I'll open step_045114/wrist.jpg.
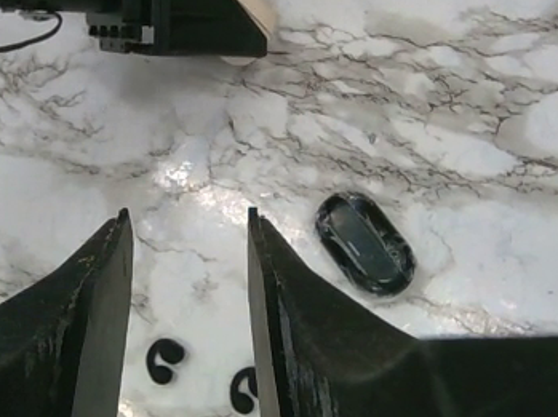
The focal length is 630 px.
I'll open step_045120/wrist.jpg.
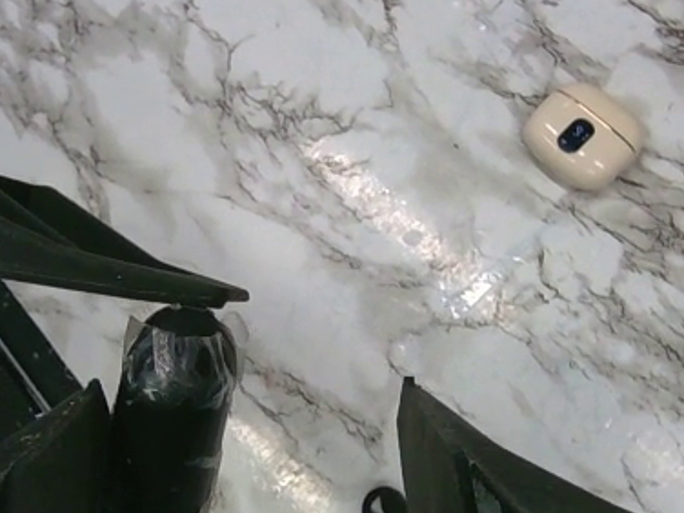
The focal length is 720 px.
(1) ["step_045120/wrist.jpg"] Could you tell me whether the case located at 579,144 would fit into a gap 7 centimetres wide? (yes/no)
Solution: yes
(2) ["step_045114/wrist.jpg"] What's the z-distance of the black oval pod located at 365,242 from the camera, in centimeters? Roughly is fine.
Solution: It's about 36 centimetres away.
